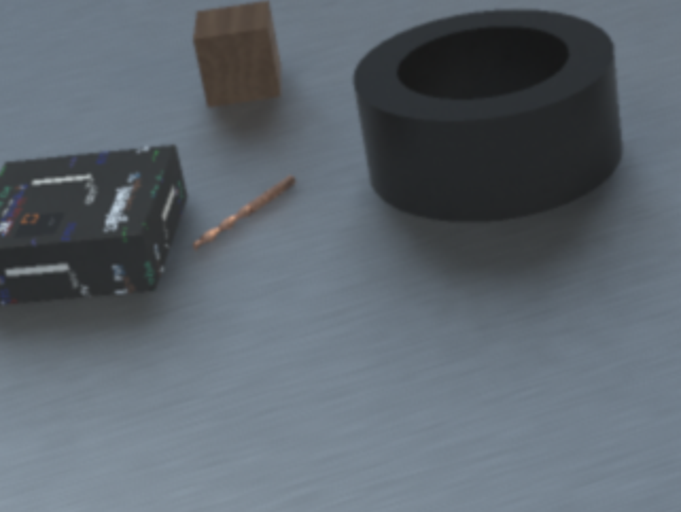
Operator: How far back from the lens is the box at x=73, y=226? Use inches. Number only.
Robot: 27.2
Operator: Figure out whether the block at x=238, y=54 or the point at x=370, y=256 is nearer the camera.
Robot: point at x=370, y=256
Operator: Guess how far the point at x=476, y=459 is from the lens. Use inches. Number only.
Robot: 22.0
Operator: Please determine whether the point at x=175, y=15 is closer to the camera than the point at x=217, y=508. Yes or no?
Robot: no
Operator: Quick one: the point at x=387, y=30 nearer the lens than the point at x=389, y=330? Yes or no?
Robot: no
